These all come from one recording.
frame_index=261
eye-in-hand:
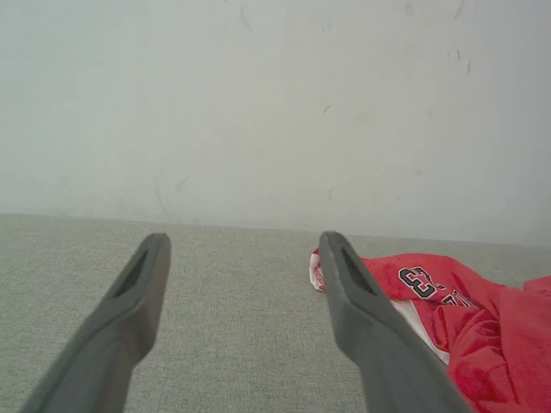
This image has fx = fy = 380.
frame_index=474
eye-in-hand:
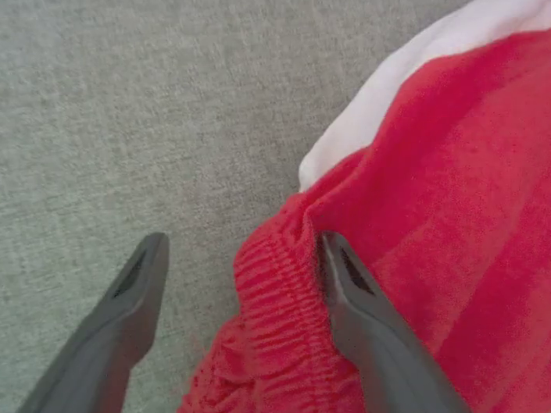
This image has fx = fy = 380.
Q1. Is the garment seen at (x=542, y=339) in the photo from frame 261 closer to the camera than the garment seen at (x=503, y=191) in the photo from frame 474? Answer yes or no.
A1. No

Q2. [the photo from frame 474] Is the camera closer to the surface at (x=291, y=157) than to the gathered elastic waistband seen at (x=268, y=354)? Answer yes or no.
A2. No

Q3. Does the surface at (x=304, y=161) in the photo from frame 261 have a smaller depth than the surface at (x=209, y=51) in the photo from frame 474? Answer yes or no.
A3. No

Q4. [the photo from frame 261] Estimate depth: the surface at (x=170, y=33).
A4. 18.7 in

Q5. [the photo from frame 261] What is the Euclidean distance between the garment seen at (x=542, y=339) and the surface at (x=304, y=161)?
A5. 15.2 in

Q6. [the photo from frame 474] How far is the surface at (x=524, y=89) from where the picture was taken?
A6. 4.9 in

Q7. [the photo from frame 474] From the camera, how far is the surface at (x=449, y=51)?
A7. 5.0 in

